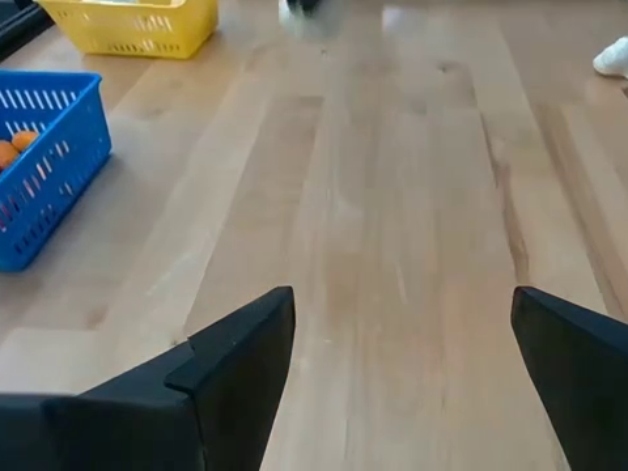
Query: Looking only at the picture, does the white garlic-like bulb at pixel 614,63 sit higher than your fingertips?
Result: yes
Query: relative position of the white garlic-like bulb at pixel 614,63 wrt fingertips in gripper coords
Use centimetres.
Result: right by 23.0, up by 7.8, forward by 34.6
